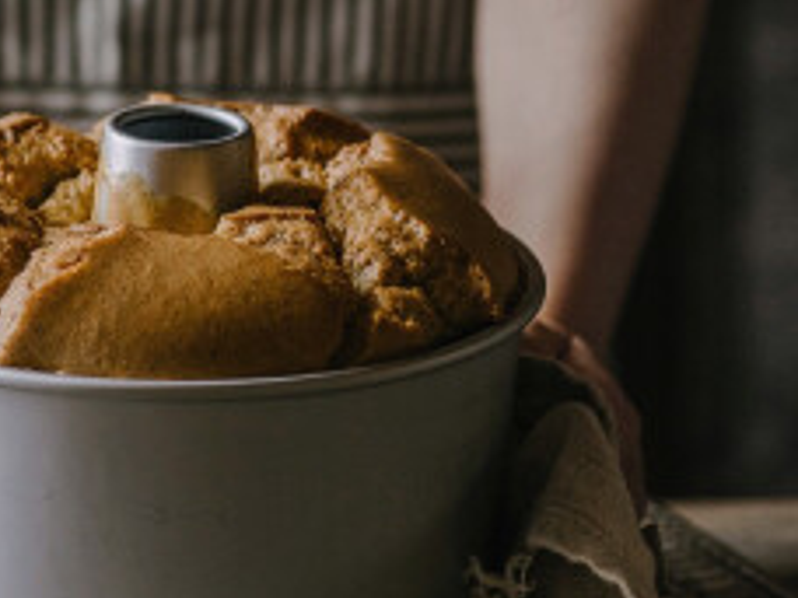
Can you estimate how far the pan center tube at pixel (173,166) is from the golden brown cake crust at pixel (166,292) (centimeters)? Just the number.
6.4

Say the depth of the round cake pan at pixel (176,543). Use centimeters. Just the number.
113.5

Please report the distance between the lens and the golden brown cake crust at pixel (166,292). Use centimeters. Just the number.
113.2

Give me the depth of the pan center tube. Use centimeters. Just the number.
118.2

